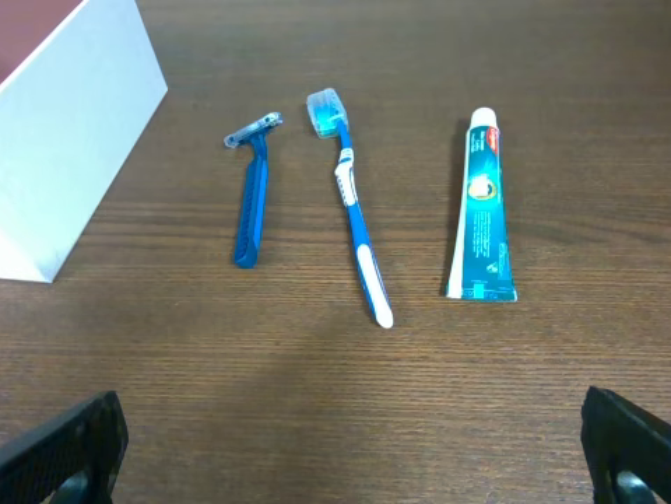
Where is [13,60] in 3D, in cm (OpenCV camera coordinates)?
(-26.3, -15.6, 37.0)

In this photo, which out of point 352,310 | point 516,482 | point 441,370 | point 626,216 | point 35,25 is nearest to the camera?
point 516,482

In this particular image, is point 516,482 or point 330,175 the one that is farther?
point 330,175

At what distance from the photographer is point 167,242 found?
27.9cm

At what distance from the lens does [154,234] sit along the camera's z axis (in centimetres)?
28.4

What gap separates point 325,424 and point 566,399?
113 millimetres

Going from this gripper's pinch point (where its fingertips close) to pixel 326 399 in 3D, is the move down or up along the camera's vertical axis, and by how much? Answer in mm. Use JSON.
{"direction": "down", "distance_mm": 35}

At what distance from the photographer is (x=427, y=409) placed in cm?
21.0

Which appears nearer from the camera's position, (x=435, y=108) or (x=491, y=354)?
(x=491, y=354)

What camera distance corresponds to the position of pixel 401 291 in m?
0.249

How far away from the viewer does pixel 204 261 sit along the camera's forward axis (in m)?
0.269

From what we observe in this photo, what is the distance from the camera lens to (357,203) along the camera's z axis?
0.280 metres

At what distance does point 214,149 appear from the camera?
33.1cm

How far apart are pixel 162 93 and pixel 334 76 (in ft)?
0.458

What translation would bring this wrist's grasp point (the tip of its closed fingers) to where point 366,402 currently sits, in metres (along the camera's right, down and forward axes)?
(0.014, 0.036, 0.119)

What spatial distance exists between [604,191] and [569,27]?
0.215 meters

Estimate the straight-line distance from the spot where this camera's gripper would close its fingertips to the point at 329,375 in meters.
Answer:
0.130

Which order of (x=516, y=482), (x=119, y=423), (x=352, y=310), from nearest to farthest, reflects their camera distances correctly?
(x=119, y=423), (x=516, y=482), (x=352, y=310)

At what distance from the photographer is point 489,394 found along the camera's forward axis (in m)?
0.213

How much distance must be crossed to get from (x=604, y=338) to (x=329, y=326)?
5.52 inches

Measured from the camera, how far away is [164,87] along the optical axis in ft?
1.184

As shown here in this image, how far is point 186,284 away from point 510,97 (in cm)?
27.8

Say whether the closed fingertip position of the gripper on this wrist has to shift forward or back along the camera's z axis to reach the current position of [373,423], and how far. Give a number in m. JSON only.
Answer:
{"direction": "forward", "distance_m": 0.113}

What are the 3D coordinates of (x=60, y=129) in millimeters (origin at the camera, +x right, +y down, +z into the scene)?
(-154, -69, 255)

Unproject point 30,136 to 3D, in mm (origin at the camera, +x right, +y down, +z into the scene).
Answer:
(-158, -60, 235)

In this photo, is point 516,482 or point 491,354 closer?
point 516,482

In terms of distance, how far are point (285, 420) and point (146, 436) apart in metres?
0.065
